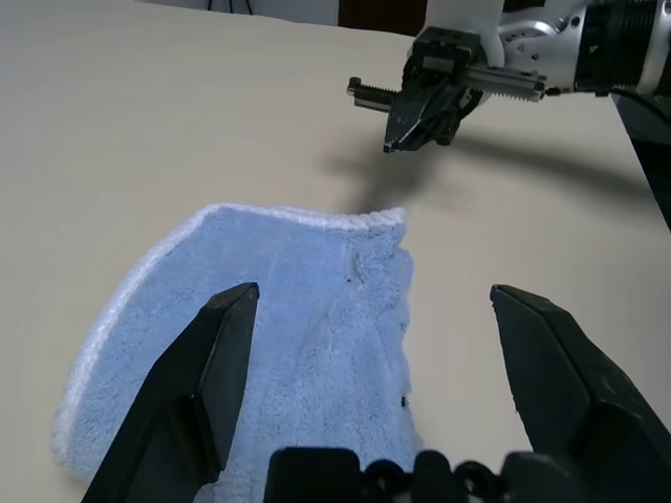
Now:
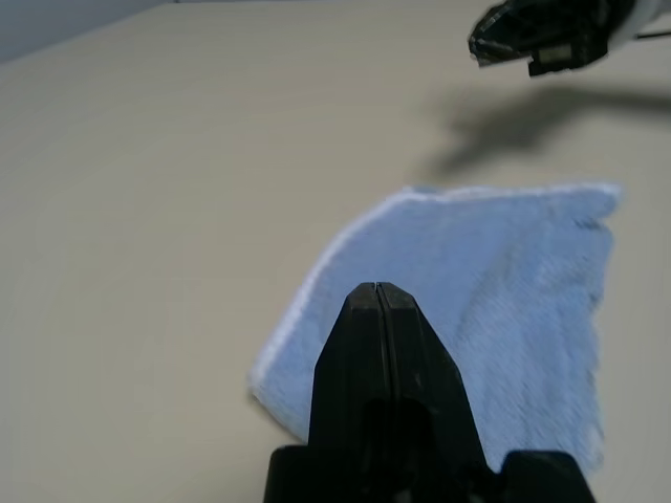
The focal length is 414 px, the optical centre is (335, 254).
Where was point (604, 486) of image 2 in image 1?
out of view
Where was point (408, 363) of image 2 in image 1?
on the gripper
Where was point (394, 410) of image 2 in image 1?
on the gripper
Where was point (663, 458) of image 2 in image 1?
out of view
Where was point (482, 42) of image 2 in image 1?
moved
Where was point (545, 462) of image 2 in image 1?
on the gripper
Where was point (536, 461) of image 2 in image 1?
on the gripper
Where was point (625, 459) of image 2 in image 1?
out of view
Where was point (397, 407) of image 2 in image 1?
on the gripper
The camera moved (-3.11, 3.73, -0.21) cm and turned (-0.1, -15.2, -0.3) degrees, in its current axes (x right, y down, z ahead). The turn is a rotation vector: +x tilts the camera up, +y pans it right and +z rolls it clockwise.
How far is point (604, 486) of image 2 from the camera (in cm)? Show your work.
Same point in image 1: out of view, so can't triangulate
Estimated depth: about 14.3 cm
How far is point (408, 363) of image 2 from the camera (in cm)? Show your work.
Same point in image 1: it moves with the camera, so can't triangulate
Estimated depth: about 7.8 cm
